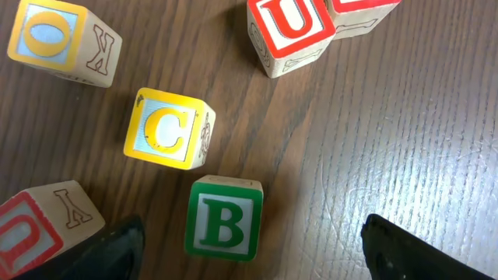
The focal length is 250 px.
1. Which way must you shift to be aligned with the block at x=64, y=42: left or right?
Left.
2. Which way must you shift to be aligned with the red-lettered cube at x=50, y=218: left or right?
Left.
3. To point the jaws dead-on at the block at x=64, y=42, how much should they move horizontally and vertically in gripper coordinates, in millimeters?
80 mm to the left, 63 mm up.
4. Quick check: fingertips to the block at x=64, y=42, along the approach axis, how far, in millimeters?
45 mm.
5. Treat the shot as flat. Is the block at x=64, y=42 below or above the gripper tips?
Above.
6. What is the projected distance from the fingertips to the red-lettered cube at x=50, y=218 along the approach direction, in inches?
0.4 in.
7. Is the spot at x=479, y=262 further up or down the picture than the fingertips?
Down.
